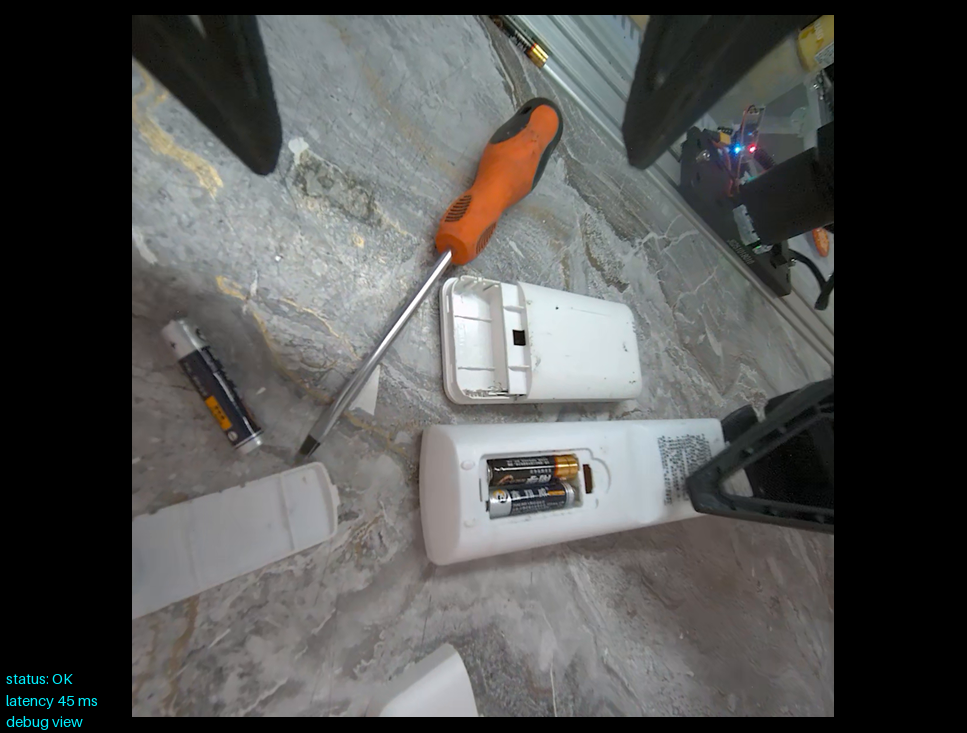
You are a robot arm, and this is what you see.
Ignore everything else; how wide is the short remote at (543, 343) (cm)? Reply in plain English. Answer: Best guess: 5.2 cm.
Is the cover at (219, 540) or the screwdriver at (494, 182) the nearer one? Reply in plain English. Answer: The cover sits closer.
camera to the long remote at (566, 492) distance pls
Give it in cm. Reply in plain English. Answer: It's 16.6 cm away.
